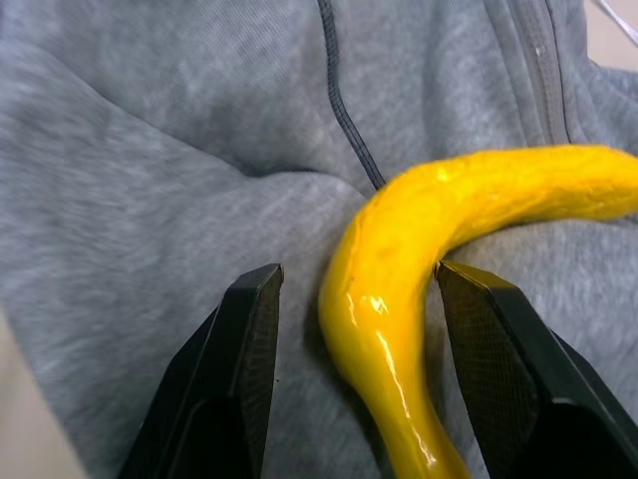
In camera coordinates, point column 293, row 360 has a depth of 9.5 centimetres.
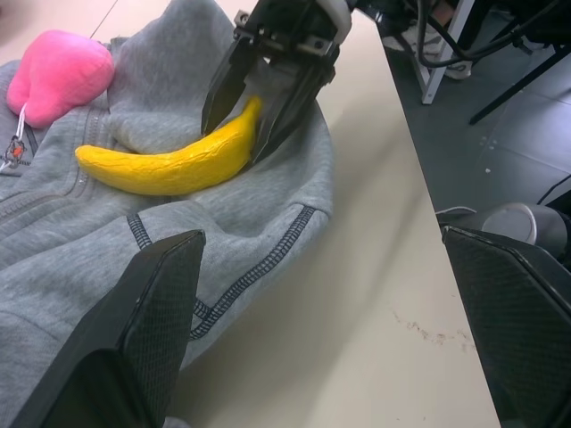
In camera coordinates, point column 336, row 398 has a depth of 19.1 centimetres.
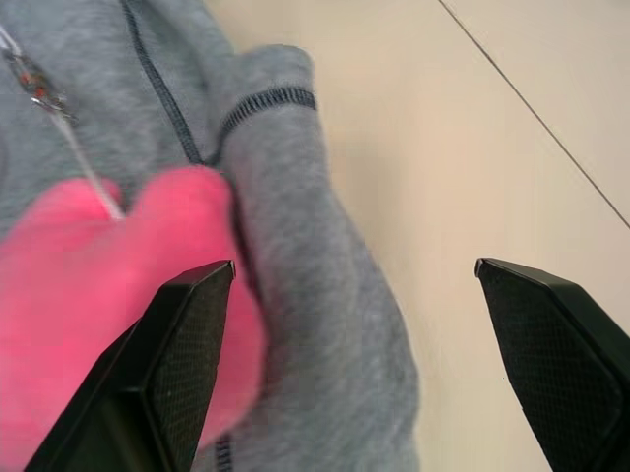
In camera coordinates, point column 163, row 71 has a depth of 16.6 centimetres.
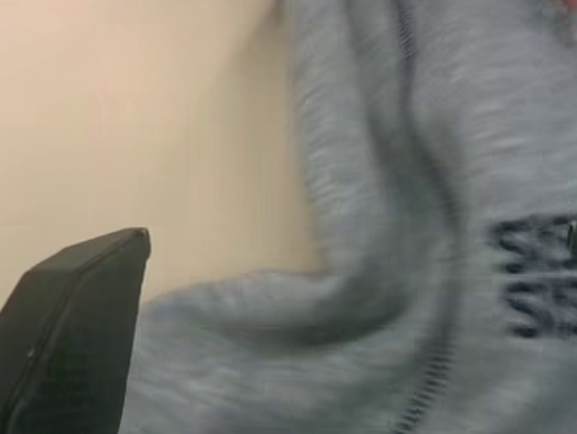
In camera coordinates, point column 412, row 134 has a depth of 17.3 centimetres.
